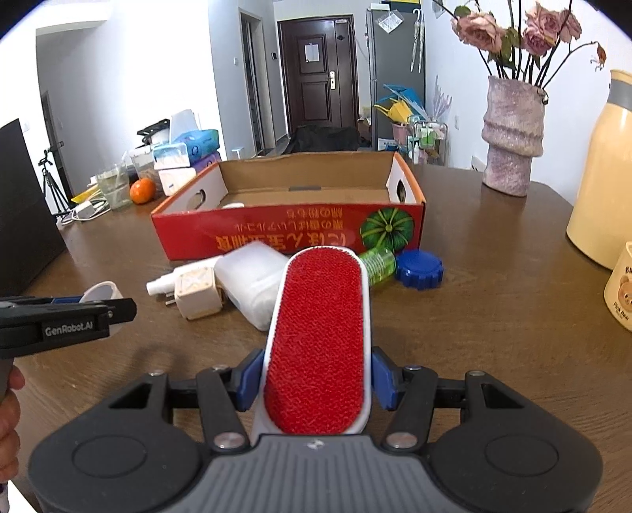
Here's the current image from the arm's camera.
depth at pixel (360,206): 11.5in
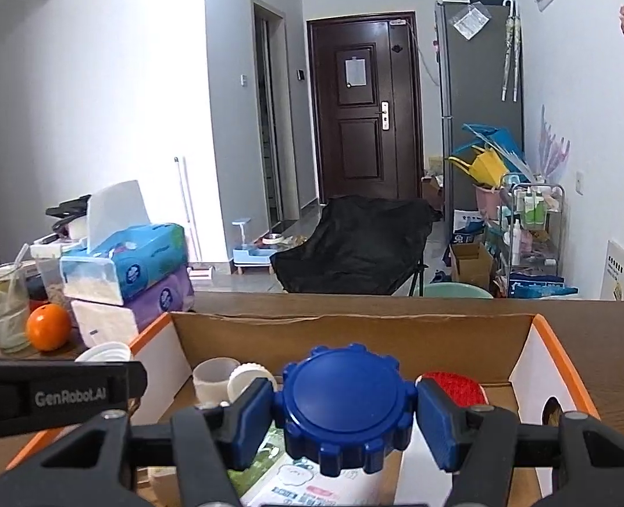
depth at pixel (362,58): 171.2in
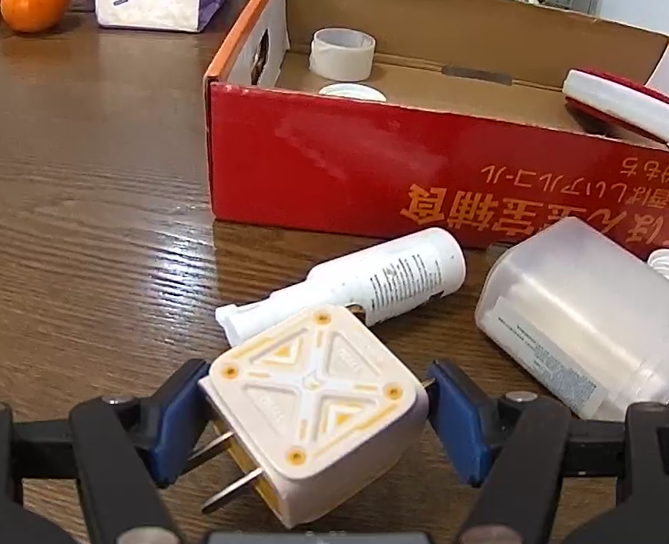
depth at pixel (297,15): 16.4in
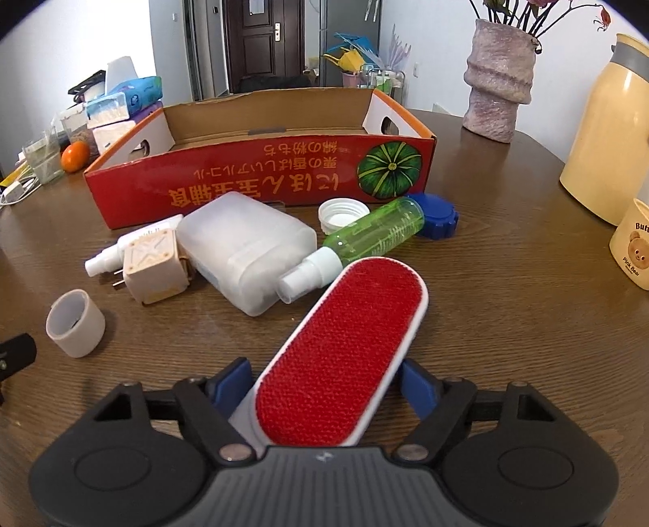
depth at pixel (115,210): 9.3in
